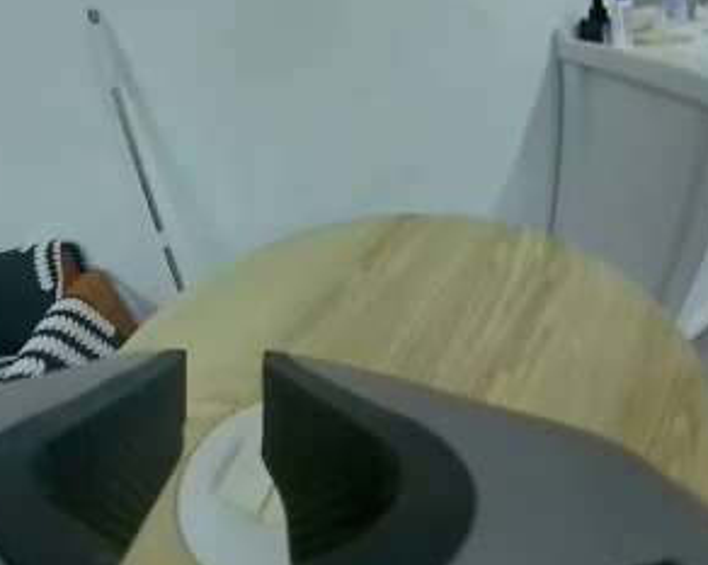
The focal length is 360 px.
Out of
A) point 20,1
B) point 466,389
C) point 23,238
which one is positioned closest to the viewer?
point 466,389

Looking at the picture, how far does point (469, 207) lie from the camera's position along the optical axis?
36.34 inches

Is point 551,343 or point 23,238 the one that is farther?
point 23,238

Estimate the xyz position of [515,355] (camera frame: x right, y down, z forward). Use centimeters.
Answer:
(13.5, 6.4, 32.6)

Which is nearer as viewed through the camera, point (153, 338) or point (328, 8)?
point (153, 338)

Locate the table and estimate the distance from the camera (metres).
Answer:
(481, 316), 0.364 metres

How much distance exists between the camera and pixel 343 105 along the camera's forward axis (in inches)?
27.16

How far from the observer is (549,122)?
0.803 metres

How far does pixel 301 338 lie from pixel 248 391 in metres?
0.076

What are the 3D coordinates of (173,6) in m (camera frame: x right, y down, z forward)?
(-0.303, -0.492, 0.480)

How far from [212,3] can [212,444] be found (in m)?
0.678

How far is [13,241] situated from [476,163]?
3.933ft

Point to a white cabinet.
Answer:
[697,134]

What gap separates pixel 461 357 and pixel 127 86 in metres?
0.714

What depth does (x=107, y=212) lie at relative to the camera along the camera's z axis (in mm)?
719

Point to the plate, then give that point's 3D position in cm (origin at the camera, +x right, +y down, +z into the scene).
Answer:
(231, 498), at (-8.2, 17.1, 27.1)

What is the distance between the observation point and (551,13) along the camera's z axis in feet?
2.156

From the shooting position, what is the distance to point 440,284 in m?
0.405

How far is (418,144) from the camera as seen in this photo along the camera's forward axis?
0.783m

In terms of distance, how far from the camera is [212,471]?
0.287 m
